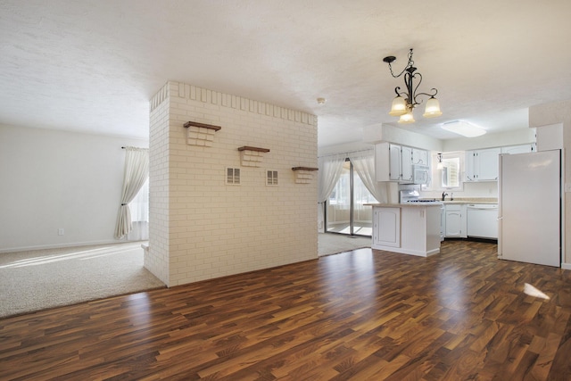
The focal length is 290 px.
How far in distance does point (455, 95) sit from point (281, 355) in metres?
4.17

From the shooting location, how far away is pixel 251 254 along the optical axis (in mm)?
4453

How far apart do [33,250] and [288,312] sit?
6.05 metres

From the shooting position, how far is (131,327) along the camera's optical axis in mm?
2568

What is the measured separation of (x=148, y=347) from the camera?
2219 millimetres

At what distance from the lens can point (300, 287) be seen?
3.62m

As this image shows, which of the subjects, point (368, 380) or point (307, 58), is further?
point (307, 58)

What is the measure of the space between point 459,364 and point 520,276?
9.85 ft

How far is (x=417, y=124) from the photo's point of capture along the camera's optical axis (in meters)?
6.05

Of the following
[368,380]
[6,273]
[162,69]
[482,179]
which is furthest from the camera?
[482,179]

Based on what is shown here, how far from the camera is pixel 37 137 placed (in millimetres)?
6039

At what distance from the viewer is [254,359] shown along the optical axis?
2.05 meters

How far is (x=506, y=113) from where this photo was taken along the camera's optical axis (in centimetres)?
519

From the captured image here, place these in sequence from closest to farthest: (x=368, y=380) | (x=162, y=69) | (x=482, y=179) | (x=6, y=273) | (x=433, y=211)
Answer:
1. (x=368, y=380)
2. (x=162, y=69)
3. (x=6, y=273)
4. (x=433, y=211)
5. (x=482, y=179)

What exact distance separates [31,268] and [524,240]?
26.4 ft

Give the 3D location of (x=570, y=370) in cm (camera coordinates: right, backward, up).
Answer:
(187, -190, -118)

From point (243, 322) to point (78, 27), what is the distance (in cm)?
297

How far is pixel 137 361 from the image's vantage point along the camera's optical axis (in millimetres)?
2031

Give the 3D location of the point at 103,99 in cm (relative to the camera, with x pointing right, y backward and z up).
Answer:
(-271, -433, 136)

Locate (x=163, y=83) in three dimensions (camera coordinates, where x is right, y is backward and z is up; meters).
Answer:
(-1.59, -3.78, 1.39)

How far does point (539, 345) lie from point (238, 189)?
11.8 feet

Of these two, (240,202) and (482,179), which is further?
(482,179)

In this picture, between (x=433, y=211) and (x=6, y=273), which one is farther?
(x=433, y=211)
